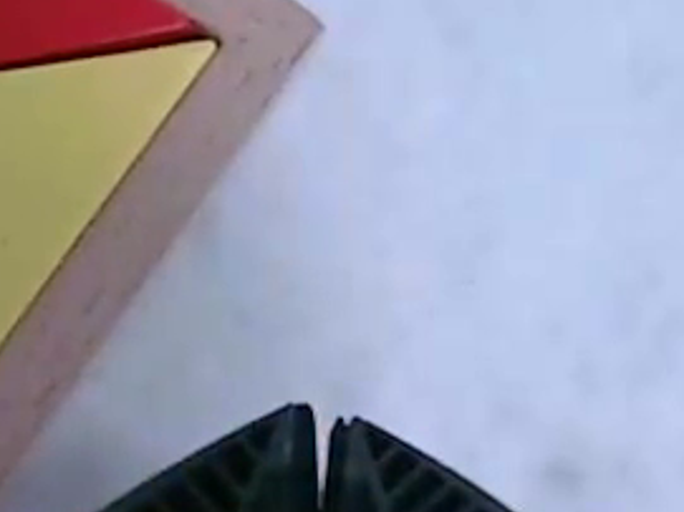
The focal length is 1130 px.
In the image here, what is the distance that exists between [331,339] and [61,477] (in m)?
0.039

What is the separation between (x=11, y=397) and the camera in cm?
13.9

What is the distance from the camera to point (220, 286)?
15.0cm

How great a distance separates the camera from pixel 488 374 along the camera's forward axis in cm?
15.3

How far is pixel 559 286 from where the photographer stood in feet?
0.510

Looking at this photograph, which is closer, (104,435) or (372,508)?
(372,508)

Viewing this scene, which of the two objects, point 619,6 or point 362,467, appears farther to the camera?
point 619,6

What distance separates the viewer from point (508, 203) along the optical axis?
0.157m

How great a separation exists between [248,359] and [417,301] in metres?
0.024

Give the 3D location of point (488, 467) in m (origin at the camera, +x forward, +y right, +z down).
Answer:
(0.151, 0.020, 0.028)

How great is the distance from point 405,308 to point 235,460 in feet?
0.135

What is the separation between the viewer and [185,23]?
0.148 m

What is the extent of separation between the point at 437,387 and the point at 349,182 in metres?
0.030

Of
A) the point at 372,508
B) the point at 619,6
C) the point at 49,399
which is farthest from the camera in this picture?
the point at 619,6

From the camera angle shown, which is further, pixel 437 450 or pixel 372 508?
pixel 437 450

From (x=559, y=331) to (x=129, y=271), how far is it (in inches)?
2.28

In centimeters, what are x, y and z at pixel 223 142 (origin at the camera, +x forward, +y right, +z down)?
(14.7, -1.5, -1.5)

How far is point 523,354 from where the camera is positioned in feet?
0.504

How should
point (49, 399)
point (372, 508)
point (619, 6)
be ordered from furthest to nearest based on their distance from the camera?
1. point (619, 6)
2. point (49, 399)
3. point (372, 508)

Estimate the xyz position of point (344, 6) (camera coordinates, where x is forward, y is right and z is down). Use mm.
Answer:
(158, 0, -35)

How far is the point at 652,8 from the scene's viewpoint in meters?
0.163

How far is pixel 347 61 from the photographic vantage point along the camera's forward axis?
15.7cm

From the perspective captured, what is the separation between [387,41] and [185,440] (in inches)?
2.39
